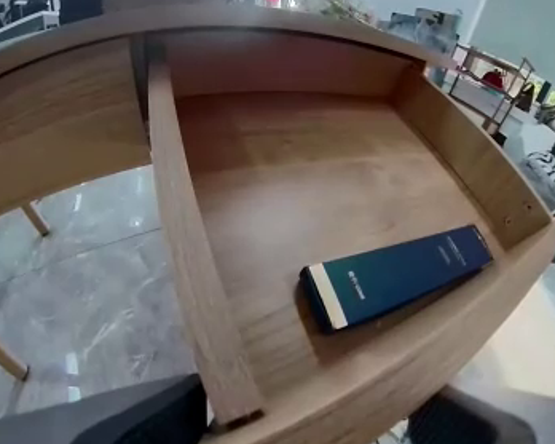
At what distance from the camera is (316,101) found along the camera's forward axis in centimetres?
28.2

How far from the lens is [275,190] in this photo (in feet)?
0.631

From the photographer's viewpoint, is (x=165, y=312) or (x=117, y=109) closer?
(x=117, y=109)

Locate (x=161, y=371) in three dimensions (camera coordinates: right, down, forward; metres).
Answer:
(-0.206, 0.249, 0.350)

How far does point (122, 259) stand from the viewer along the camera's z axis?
1.680 feet

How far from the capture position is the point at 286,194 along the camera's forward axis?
19.2 cm

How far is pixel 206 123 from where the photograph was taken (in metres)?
0.224

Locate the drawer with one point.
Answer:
(265, 208)

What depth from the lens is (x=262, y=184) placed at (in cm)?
19.4

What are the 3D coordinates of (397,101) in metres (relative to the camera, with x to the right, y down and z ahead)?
(0.176, -0.188, 0.323)

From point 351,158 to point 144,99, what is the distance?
0.650ft

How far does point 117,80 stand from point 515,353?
2.701ft

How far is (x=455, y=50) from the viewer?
170.4cm

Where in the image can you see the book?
(399,275)

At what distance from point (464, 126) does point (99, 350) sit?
2.232ft

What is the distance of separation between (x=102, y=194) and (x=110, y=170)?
0.613 m

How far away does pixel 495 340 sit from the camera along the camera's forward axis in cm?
37.6

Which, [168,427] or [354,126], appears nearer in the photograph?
[168,427]
